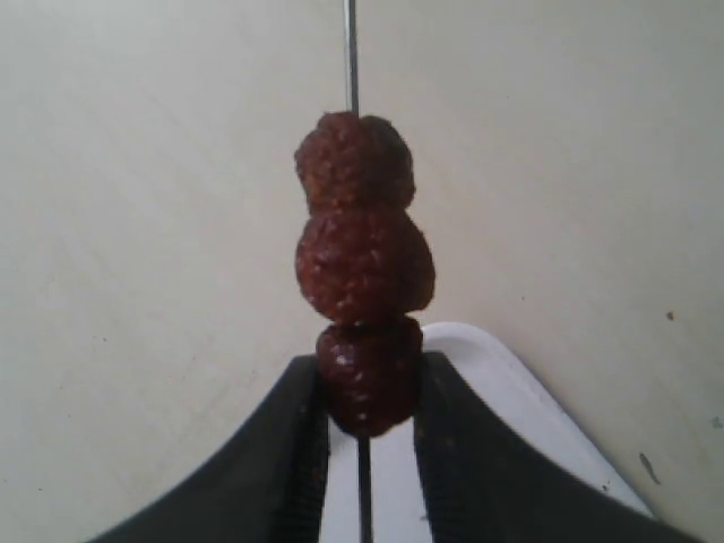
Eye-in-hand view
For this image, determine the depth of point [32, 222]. 28.9 cm.
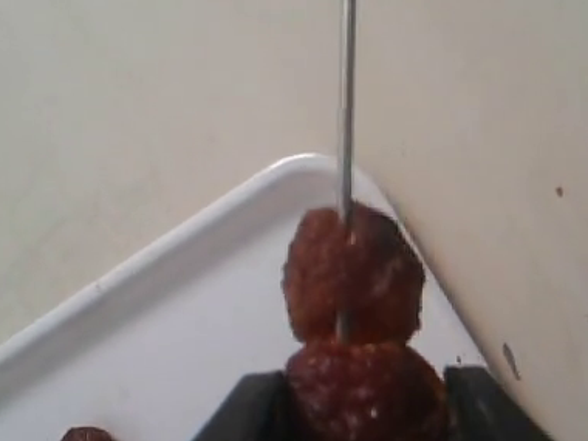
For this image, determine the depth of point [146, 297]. 31.3 cm.
